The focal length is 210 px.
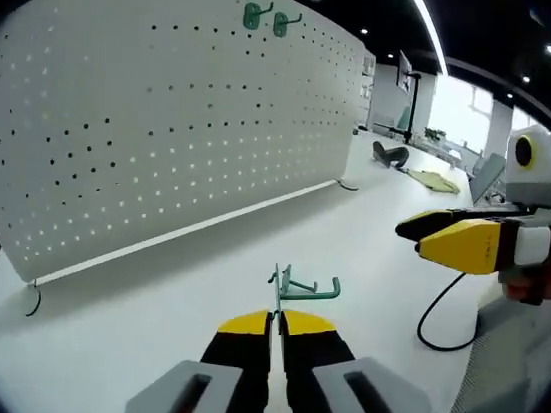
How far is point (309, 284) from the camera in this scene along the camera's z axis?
24.1 cm

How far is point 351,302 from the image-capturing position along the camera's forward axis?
219 mm

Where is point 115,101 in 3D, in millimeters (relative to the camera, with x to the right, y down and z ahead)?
(-169, -114, 156)

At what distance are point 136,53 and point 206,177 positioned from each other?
19.4 cm

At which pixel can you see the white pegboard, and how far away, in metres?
(166, 137), 0.219 metres

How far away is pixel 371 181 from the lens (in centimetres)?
57.8

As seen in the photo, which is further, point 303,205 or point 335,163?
point 335,163

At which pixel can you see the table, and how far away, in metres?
[146,317], 0.168 metres

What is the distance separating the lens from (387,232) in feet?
1.163

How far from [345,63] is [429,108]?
5.488 m

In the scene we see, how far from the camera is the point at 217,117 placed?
0.252 meters

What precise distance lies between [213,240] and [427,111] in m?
5.810

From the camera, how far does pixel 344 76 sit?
37.2 centimetres

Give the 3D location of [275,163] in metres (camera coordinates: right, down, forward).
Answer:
(0.000, -0.074, 0.360)

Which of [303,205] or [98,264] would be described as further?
[303,205]

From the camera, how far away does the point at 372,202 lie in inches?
18.00

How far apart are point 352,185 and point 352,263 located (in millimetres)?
296

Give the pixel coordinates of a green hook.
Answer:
(304, 296)

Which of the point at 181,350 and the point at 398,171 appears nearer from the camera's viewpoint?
the point at 181,350

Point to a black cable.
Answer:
[420,325]

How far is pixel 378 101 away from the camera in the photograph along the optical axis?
4193 millimetres
